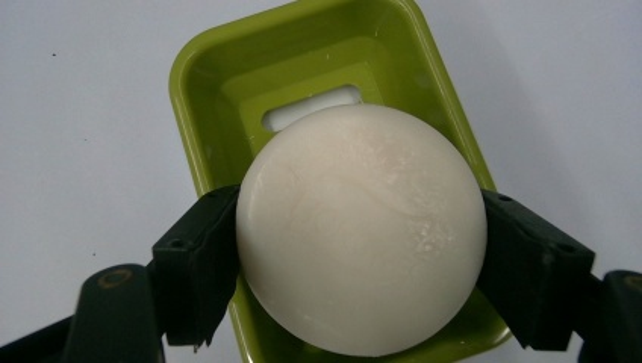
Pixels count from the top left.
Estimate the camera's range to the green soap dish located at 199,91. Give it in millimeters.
Around 117 mm.
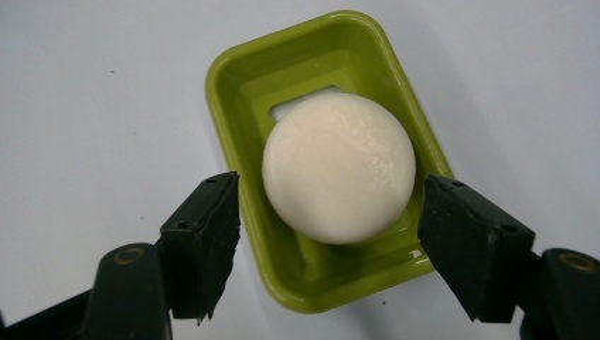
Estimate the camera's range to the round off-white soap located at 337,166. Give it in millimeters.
Around 122 mm.
